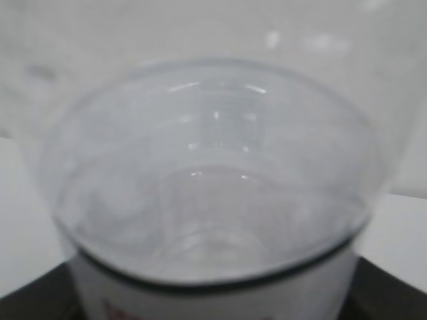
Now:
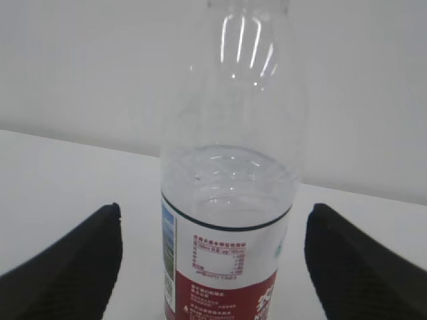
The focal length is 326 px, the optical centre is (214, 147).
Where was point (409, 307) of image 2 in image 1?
on the gripper
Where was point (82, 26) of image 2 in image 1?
[49, 27]
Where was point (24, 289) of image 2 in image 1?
on the gripper
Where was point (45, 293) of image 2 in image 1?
on the gripper
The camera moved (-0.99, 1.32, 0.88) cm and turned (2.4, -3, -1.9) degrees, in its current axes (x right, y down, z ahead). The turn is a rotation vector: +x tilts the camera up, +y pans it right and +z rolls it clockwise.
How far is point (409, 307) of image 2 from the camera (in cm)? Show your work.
Same point in image 1: it moves with the camera, so can't triangulate
Depth by eye ~ 6.3 cm
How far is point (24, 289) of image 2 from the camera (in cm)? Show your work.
Same point in image 1: it moves with the camera, so can't triangulate
Depth by eye ~ 6.7 cm
